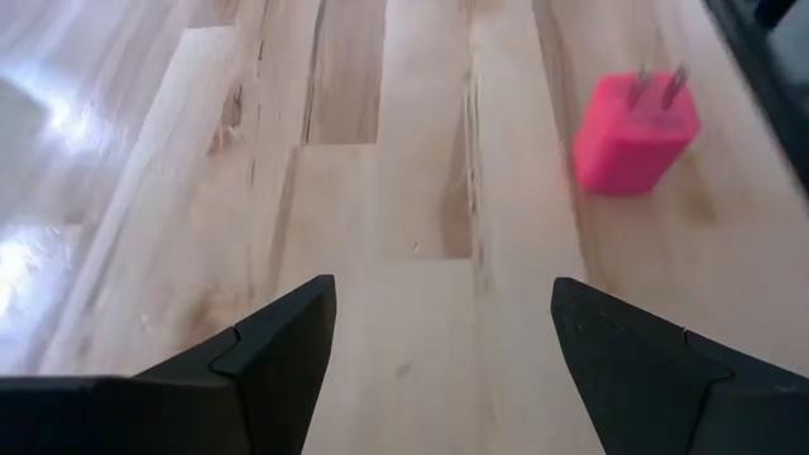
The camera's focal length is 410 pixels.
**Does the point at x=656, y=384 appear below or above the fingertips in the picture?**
In the picture, the point at x=656, y=384 is below the fingertips.

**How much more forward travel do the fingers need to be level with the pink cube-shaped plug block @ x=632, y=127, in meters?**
Around 0.056 m to go.

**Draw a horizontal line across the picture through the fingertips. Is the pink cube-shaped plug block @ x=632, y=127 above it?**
Yes.

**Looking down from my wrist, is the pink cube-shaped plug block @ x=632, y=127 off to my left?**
no

